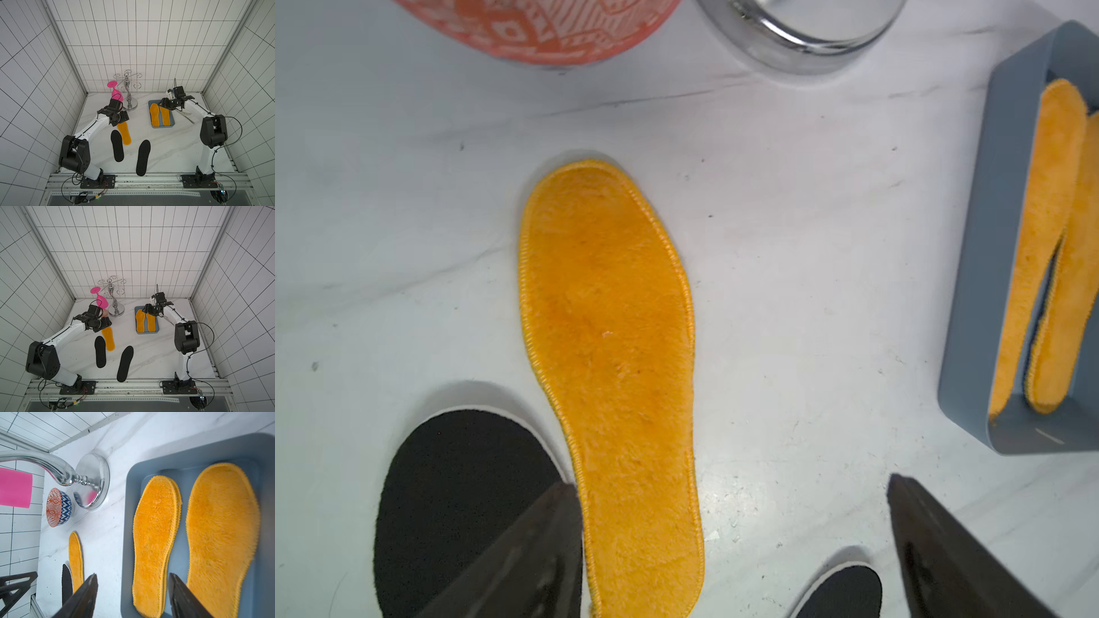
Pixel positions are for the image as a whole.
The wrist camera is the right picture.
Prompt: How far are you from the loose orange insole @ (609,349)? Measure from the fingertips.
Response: Around 11cm.

